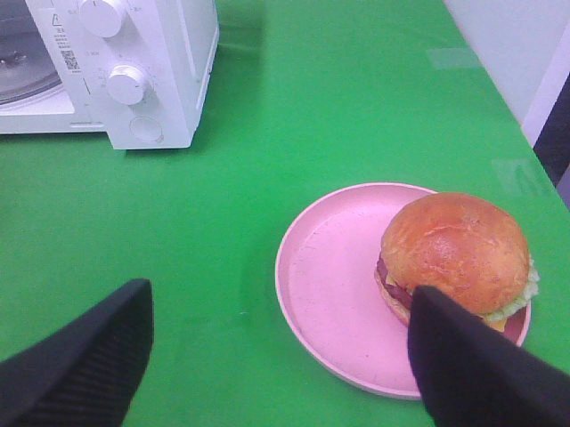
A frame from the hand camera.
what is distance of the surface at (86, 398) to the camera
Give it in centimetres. 8.0
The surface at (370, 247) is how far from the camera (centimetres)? 41.8
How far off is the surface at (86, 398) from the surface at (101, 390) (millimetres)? 8
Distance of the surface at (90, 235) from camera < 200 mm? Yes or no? No.
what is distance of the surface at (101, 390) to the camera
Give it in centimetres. 8.7
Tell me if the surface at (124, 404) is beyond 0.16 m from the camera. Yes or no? No.
